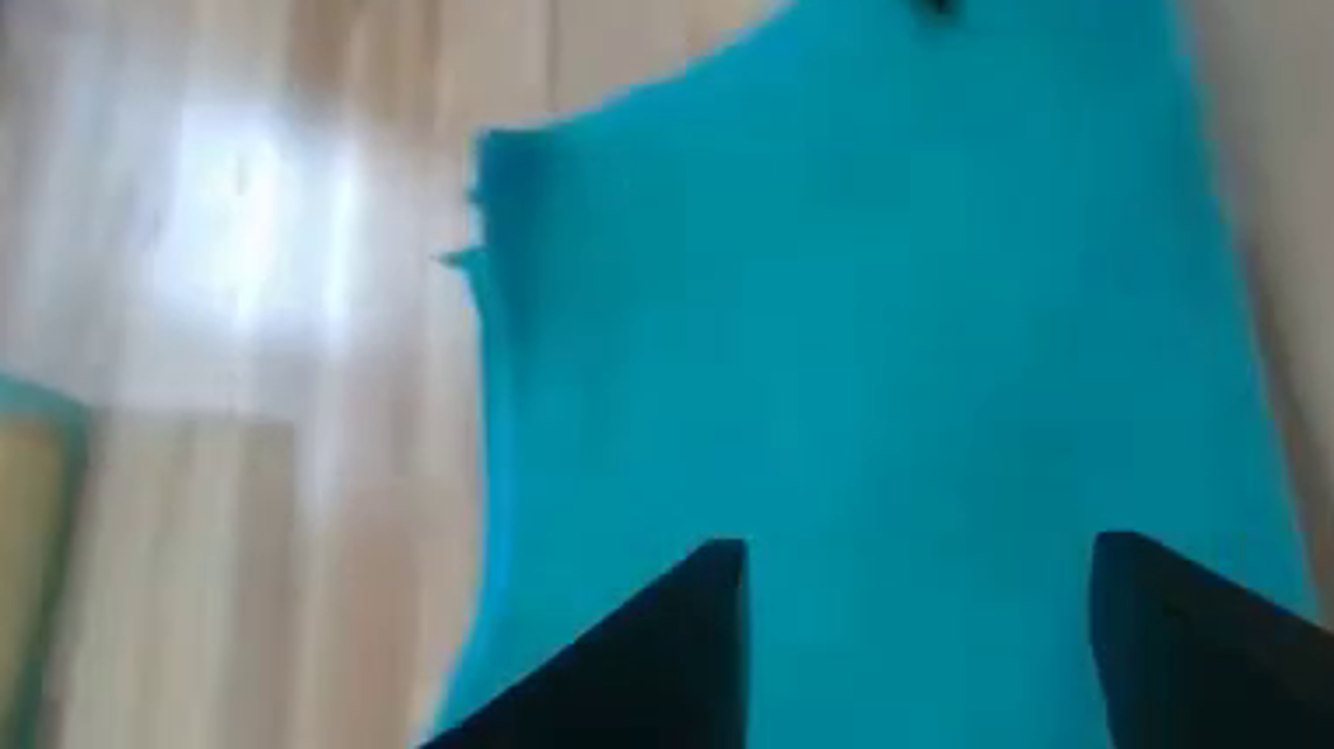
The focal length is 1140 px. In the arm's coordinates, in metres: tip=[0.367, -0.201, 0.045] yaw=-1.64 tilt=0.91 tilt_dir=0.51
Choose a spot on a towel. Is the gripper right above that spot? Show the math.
Towel: at (870, 414)
Where the gripper would land: (1116, 653)
Offset right in the image ≈ -0.036 m
Offset up in the image ≈ 0.041 m
Image right, in the arm's axes = (cos(yaw), sin(yaw)) = (cos(-1.64), sin(-1.64)) = (-0.069, -0.998)
Image up, in the arm's axes = (-sin(yaw), cos(yaw)) = (0.998, -0.069)
Move = offset right × image right + offset up × image up = -0.036 × (-0.069, -0.998) + 0.041 × (0.998, -0.069) = (0.043, 0.033) m
Target = tip + move = (0.367, -0.201) + (0.043, 0.033) = (0.410, -0.168) m
Length of the move = √(0.043² + 0.033²) = 0.054 m
Lined up (within 0.02 m)? 0.054 ≥ 0.02, so no
